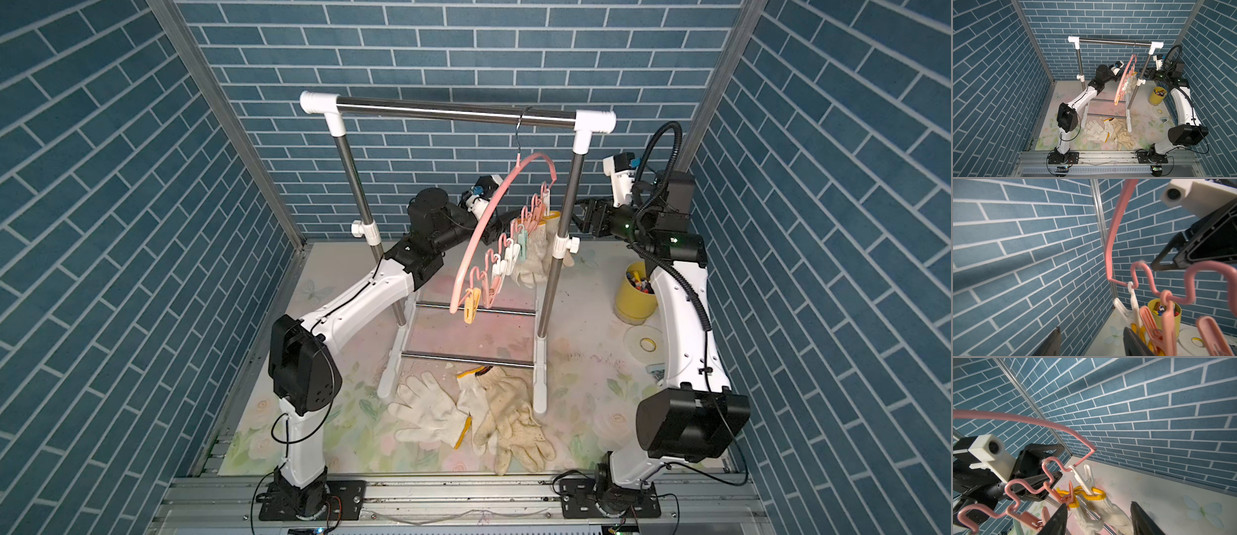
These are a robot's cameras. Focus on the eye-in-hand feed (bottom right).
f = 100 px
(1) Do I correct left or right to get aligned with the pink clip at (1069, 496)?
1) left 2) right
Solution: 1)
(2) The pink clip at (1069, 496): how far in front of the fingers, along the direction the hand points?
1) 6 centimetres 2) 3 centimetres
Solution: 1)
